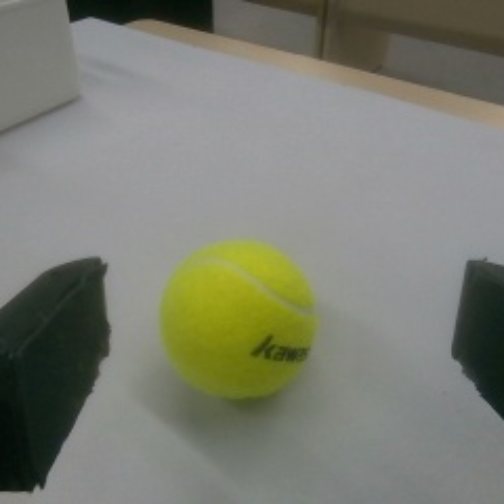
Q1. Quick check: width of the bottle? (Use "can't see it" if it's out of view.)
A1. can't see it

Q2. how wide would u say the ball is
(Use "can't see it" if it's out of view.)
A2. about 6.4 cm

